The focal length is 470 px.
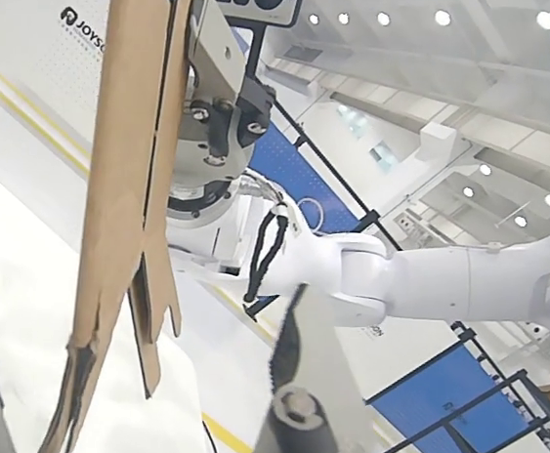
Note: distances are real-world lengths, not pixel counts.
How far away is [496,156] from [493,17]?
1.41m

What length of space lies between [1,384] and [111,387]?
17.9 centimetres

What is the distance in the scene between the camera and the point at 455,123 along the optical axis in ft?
20.11

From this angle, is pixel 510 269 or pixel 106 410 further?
pixel 510 269

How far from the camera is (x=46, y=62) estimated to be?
9.126 ft

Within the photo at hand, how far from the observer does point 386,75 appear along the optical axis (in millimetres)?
6569

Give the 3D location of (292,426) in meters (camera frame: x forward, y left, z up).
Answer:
(0.081, -0.004, -0.034)

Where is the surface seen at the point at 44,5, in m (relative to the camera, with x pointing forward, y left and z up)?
(2.662, 1.332, 1.338)

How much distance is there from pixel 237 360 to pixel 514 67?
15.311 feet

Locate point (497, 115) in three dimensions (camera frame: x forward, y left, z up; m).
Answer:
(6.012, -2.349, 1.174)

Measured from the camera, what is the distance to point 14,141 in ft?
7.83

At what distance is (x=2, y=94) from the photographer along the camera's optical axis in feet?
8.65

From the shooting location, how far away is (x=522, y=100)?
5.81 metres

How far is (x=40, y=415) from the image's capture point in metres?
0.39

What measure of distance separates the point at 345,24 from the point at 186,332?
18.033 ft

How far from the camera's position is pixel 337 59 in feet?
22.35

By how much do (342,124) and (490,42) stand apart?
1.61 meters

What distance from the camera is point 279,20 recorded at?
300 mm

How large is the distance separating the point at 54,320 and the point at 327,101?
618.5 centimetres
